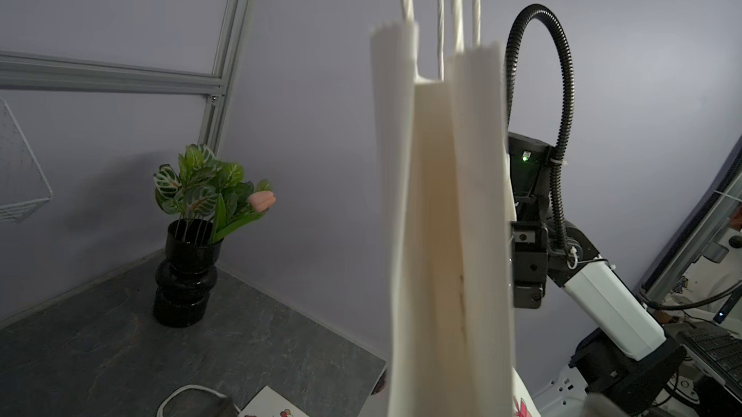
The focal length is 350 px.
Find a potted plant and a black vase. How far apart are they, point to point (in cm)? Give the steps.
Potted plant: pixel (203, 192), depth ≈ 61.9 cm
Black vase: pixel (186, 271), depth ≈ 63.4 cm
Difference across the image ≈ 14.1 cm
Depth difference = 63.4 - 61.9 = 1.5 cm
Distance = sqrt(difference across the image^2 + depth difference^2) = sqrt(14.1^2 + 1.5^2) = 14.2 cm
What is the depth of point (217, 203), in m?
0.618
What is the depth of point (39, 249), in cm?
56.2
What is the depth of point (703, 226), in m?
0.659
